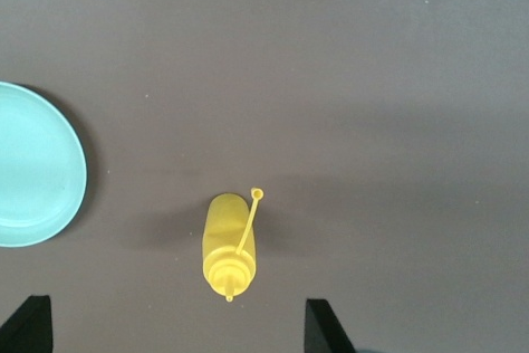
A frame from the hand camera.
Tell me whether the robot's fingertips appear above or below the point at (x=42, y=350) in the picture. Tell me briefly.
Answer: In the picture, the robot's fingertips are above the point at (x=42, y=350).
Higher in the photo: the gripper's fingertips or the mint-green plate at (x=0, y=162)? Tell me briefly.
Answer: The mint-green plate at (x=0, y=162) is higher in the photo.
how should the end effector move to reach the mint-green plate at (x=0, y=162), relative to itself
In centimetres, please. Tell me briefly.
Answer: Go 23.3cm to the left, 0.6cm up and 34.8cm forward.
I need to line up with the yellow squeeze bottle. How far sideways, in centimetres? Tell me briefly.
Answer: 3.0cm to the right, approximately.
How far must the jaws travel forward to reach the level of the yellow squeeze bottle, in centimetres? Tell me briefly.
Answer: Still 24.2cm.
